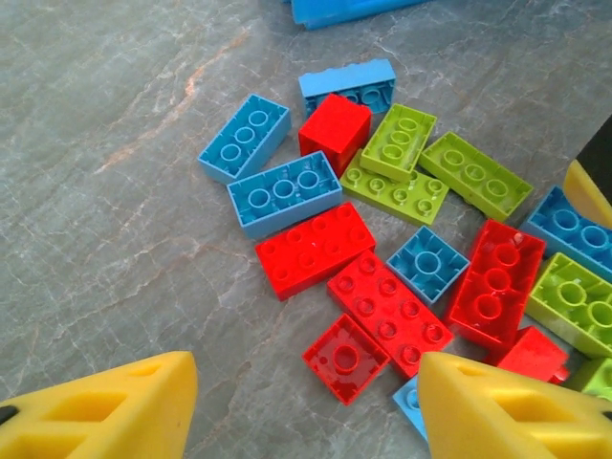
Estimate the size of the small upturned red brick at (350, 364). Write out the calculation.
Real size ≈ 3.3 cm
Edges: (321, 335), (369, 383)
Apparent size = √((369 − 321)² + (383 − 335)²) = 68 px
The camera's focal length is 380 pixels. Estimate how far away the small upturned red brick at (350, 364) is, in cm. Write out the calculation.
Distance = focal length × real size ÷ apparent size = 380 × 3.3 ÷ 68 = 18.4 cm
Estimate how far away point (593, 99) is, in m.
0.267
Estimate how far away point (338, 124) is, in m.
0.235
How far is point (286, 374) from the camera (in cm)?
20.4
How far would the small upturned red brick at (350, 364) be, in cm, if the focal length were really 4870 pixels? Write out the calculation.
Distance = focal length × real size ÷ apparent size = 4870 × 3.3 ÷ 68 = 236.3 cm
